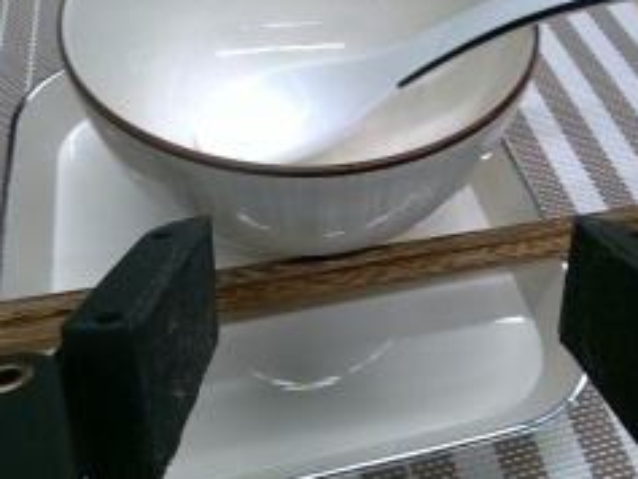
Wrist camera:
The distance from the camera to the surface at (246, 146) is 18 centimeters.
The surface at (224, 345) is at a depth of 16 centimeters.
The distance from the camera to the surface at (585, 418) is 16 centimeters.
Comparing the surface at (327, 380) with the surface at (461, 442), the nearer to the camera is the surface at (461, 442).
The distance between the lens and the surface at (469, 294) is 17 centimeters.
